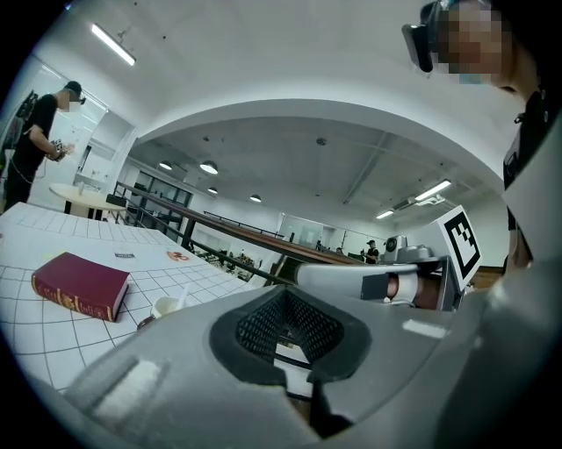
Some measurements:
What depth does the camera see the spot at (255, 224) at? 18.6 ft
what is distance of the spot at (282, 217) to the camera 18.5 ft
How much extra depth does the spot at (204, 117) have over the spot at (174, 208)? 0.8 ft
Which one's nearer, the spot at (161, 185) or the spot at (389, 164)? The spot at (389, 164)
